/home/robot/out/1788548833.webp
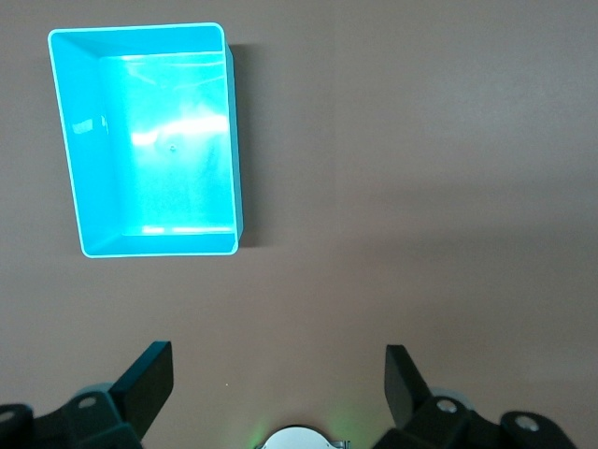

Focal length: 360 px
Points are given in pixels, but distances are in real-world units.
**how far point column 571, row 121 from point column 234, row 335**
about 0.691 m

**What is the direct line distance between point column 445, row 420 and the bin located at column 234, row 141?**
about 0.535 m

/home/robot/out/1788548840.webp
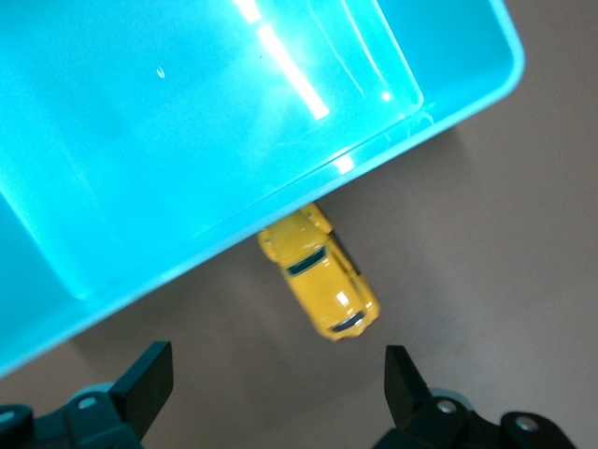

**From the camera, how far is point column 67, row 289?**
about 0.279 m

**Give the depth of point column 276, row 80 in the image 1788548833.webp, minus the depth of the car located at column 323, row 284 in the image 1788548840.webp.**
0.348 m

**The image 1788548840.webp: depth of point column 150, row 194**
about 0.266 m

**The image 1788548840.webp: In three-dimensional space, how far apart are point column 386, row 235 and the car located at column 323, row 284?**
about 0.062 m

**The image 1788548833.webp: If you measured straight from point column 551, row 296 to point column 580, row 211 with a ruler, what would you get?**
about 0.160 m

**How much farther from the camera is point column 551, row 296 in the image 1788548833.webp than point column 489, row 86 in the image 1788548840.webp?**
0.493 m

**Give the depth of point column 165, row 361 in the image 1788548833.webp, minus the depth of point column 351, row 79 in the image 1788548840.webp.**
-0.100 m

